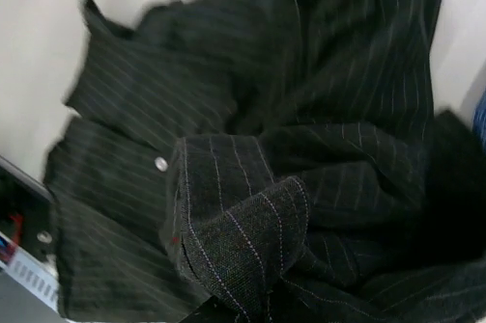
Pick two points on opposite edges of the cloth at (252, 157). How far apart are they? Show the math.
Physical size: about 44.6 cm
Edge pixels: (48, 157), (485, 157)
Size in the image = 485 - 48 = 437 px
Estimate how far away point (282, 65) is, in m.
0.341
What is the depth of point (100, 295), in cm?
44.0
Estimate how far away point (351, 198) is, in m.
0.231
